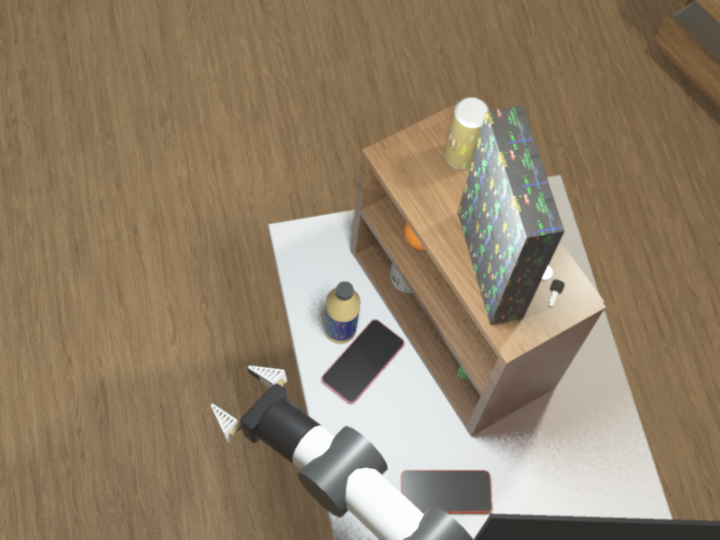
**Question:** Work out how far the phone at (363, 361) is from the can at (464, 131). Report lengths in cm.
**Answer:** 53 centimetres

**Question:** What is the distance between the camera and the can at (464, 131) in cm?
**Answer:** 184 centimetres

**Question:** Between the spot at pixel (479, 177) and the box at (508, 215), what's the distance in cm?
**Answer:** 13 centimetres

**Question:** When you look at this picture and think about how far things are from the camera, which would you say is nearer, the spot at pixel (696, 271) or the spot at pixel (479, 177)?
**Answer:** the spot at pixel (479, 177)

